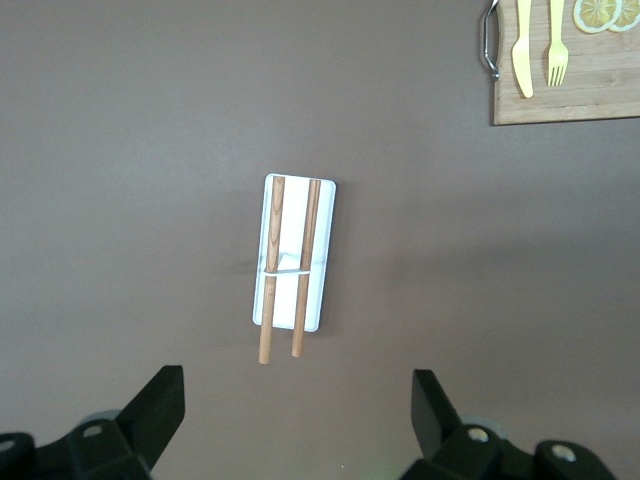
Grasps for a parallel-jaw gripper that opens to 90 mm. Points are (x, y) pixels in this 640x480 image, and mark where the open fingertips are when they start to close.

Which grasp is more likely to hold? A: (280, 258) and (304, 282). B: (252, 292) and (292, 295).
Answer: B

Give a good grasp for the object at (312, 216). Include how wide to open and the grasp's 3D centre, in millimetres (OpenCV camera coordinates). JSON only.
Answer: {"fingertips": [[292, 253], [292, 287]], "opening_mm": 45, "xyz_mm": [-40, 34, 505]}

